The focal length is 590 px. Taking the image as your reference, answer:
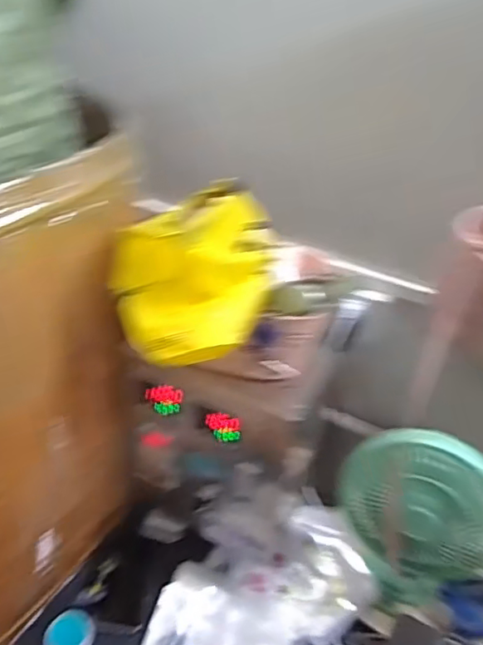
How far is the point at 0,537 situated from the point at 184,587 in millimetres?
299

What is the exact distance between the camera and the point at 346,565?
3.015ft

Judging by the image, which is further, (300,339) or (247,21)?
(247,21)

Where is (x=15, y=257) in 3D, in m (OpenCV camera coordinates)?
(-0.247, -0.071, 0.635)

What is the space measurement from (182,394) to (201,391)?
2.6 centimetres

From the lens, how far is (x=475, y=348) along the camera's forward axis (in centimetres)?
77.9

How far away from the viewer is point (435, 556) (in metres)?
0.783

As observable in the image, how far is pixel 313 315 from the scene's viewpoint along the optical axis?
0.663 meters

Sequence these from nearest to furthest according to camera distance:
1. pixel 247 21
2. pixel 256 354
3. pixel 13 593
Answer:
pixel 256 354
pixel 13 593
pixel 247 21

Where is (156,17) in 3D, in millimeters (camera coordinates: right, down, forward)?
(-290, -1025, 2016)

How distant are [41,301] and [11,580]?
1.218 feet

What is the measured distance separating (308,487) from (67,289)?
61.3 cm

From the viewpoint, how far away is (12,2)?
54.3 centimetres

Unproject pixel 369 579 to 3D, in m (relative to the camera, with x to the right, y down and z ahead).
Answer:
(0.196, 0.395, 0.911)

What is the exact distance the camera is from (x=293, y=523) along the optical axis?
0.948 metres

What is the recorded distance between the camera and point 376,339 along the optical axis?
105.2cm

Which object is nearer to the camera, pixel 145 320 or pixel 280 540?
pixel 145 320

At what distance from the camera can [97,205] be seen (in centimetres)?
69.2

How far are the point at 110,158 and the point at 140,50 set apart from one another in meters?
1.660

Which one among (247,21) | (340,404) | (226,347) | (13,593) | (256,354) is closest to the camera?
(226,347)

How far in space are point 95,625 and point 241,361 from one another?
0.483m

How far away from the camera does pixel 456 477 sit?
0.760m

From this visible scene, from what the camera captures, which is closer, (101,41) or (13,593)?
(13,593)
